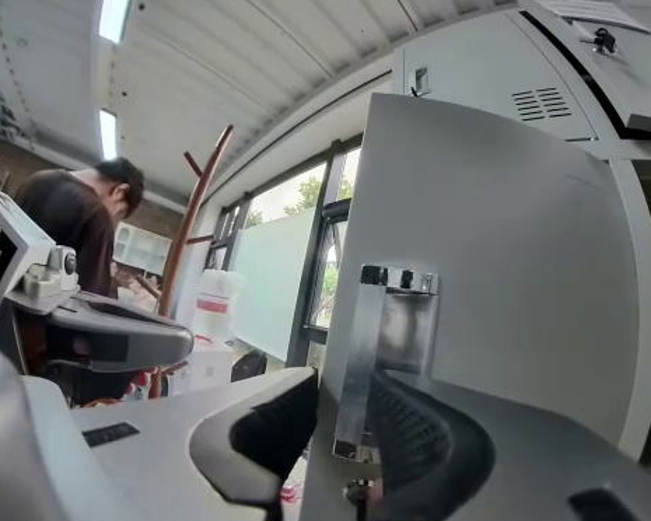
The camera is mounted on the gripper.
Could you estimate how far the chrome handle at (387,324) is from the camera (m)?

About 0.105 m.

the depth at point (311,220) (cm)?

Close to 177.3 cm.

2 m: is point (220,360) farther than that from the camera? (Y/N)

N

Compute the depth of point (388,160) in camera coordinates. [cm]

I'd say 12.2 cm.

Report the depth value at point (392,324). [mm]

That's 104 mm.

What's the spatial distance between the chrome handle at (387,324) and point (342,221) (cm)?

Estimated: 144.3 cm.

